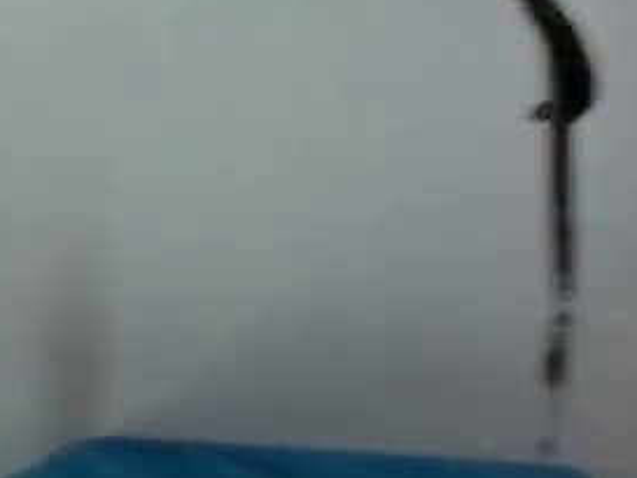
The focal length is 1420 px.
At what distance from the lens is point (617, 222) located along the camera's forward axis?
0.474 ft

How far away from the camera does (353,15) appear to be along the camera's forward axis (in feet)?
0.488

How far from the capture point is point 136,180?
0.152 metres

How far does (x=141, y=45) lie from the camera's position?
15.2cm

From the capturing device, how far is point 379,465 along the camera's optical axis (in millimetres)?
141

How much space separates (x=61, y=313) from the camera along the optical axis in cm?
15.2

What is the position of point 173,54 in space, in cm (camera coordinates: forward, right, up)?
(15.1, -1.5, 2.0)

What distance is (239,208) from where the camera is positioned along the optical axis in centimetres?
15.0

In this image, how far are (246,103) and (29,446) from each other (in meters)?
0.044

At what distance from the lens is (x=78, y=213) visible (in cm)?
15.2

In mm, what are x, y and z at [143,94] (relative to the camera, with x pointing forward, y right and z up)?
(152, -19, 16)

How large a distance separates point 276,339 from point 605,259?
34 mm

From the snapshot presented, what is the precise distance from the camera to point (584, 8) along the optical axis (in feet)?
0.477

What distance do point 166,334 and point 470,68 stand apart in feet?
0.137

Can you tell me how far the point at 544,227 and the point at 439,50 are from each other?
0.068ft

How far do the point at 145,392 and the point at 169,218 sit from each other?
0.019 meters

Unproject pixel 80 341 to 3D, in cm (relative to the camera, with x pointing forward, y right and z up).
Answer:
(15.2, -2.6, -1.1)
